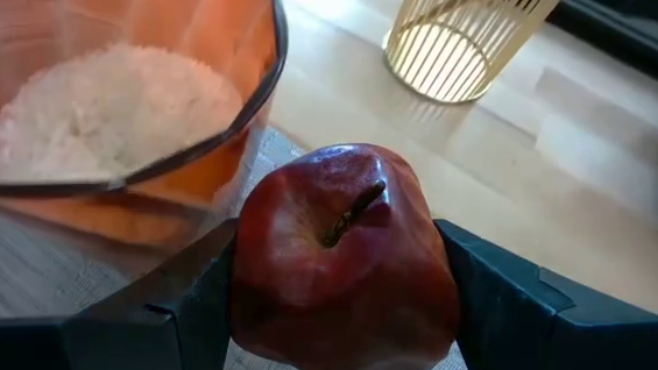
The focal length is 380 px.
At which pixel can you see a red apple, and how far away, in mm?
(342, 264), 79 mm

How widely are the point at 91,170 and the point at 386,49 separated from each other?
20.4 centimetres

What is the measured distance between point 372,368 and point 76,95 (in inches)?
4.52

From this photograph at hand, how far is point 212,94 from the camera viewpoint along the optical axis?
4.84 inches

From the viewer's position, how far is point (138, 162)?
106mm

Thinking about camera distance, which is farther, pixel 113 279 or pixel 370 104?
pixel 370 104

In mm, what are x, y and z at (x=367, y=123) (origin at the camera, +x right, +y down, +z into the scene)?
(23, -36, 226)

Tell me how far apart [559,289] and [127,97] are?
12.4 cm

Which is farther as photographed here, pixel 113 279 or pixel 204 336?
pixel 113 279

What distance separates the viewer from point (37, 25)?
0.344 ft

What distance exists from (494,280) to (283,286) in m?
0.04

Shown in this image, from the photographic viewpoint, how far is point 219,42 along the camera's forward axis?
11.8 cm

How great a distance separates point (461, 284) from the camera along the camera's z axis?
9.2cm

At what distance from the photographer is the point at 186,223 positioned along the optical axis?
9.4cm

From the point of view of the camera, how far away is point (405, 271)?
0.260ft

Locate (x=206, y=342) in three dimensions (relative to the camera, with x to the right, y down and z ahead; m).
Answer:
(-0.024, 0.031, 0.074)

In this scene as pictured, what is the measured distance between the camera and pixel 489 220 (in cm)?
21.1

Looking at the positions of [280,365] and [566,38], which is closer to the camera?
[280,365]
